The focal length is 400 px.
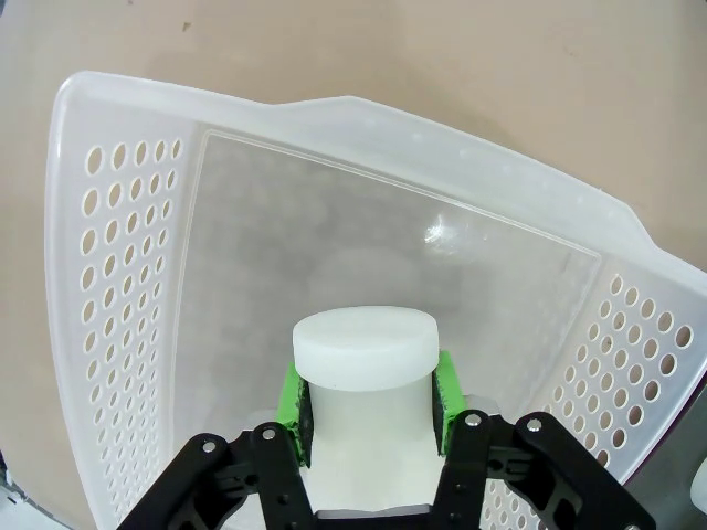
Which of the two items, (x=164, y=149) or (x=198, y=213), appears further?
(x=198, y=213)

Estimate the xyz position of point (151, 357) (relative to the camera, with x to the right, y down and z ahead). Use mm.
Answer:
(-98, 43, 176)

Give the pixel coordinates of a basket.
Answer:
[122, 275]

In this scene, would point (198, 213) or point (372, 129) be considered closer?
point (372, 129)

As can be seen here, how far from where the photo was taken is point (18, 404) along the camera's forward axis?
21.3 cm

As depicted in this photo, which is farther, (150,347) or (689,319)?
(150,347)

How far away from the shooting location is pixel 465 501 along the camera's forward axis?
74mm

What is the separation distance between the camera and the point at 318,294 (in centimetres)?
16.9

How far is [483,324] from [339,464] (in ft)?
0.290

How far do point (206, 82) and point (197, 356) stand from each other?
12.5cm

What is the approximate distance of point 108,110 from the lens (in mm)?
86

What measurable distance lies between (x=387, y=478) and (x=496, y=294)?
0.090 metres

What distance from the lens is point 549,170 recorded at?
7.5 centimetres

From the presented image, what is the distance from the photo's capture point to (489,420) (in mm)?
103

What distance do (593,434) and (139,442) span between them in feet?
0.718

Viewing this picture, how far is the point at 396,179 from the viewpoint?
0.150 metres

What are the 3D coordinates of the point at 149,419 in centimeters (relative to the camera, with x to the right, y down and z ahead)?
(-11.1, 8.2, 19.0)

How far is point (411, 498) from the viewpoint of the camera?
5.13 inches
